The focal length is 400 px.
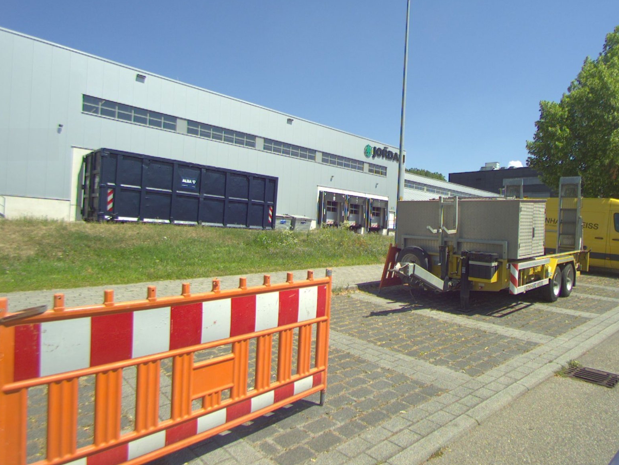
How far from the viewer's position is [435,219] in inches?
305

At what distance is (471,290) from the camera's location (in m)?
7.07

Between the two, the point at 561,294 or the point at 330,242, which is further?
the point at 330,242

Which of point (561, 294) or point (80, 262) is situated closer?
point (561, 294)

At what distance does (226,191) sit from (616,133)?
1406 cm

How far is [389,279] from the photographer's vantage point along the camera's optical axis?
8.62m

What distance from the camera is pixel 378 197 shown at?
4756cm

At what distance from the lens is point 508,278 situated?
21.8ft

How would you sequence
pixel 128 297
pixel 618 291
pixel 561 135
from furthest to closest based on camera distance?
pixel 561 135 > pixel 618 291 > pixel 128 297

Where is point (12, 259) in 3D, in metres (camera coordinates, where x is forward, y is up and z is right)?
(9.02, -0.56, -6.45)

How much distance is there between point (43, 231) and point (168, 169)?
4885 millimetres

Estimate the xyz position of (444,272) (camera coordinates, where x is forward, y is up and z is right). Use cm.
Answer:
(733, -72, 254)

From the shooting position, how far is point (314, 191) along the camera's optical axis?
4195 centimetres

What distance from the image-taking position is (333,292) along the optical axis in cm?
809

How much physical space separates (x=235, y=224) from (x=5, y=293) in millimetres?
8871

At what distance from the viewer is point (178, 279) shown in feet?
28.2

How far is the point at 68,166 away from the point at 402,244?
27.3 metres

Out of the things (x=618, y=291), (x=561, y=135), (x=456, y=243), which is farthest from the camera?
(x=561, y=135)

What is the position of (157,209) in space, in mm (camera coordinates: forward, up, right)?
(14567, 805, -5428)

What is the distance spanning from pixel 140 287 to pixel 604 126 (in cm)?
1608

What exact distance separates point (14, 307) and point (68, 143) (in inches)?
1031

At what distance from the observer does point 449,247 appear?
7286 millimetres

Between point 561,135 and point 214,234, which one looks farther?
point 561,135
